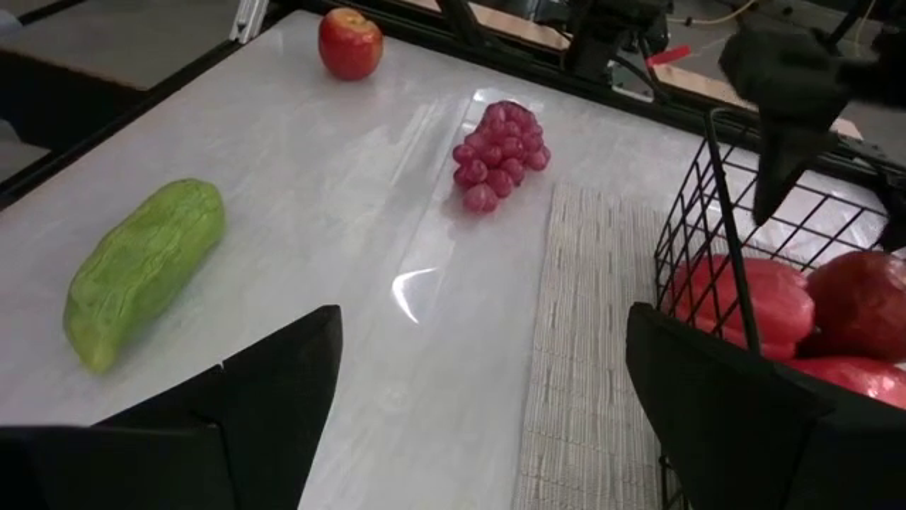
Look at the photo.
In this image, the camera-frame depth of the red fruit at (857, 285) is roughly 29 cm.
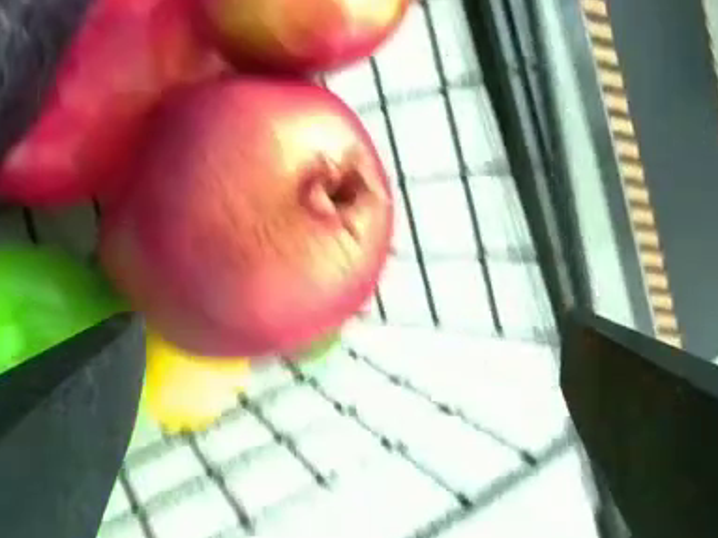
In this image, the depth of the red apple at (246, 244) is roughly 15 cm.
